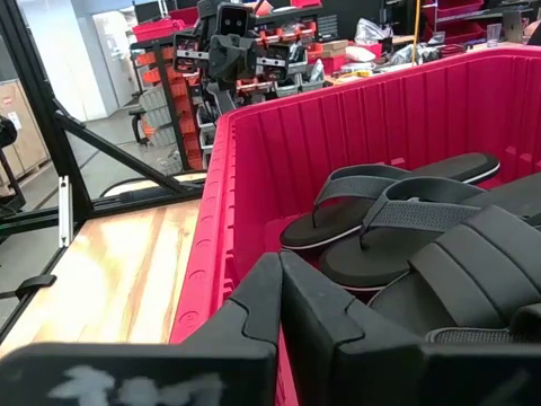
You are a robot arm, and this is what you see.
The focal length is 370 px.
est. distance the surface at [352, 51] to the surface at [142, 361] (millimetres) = 3019
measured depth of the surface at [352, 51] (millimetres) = 2760
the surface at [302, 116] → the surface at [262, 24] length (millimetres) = 1898
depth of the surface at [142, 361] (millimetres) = 33
